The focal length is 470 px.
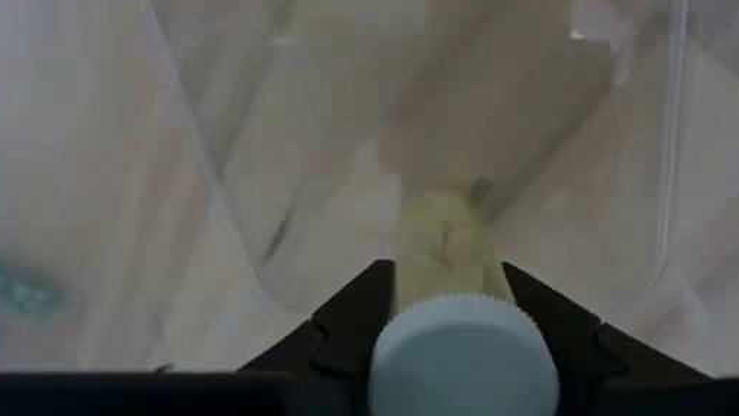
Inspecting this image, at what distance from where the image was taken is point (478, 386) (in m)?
0.06

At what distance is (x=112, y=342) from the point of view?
0.586ft

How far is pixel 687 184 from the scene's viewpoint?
4.19 inches

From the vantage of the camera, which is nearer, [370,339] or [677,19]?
[370,339]

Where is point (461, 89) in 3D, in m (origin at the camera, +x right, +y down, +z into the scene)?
(0.021, -0.028, 0.108)

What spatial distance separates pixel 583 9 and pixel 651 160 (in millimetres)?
39

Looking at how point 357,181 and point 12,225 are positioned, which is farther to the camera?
point 12,225

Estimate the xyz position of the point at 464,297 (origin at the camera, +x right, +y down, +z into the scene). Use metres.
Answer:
(0.013, 0.012, 0.063)

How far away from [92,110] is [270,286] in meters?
0.07

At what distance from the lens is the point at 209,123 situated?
4.95 inches

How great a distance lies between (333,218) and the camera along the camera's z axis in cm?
13.2

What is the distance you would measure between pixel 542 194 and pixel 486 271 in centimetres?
4.0

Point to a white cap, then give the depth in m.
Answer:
(462,386), 0.061 m

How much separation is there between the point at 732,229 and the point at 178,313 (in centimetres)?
16.7

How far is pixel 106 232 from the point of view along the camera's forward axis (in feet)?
0.50

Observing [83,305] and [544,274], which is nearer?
[544,274]

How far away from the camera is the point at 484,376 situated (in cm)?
6.1

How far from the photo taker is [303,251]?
14.0cm

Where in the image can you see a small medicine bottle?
[448, 255]
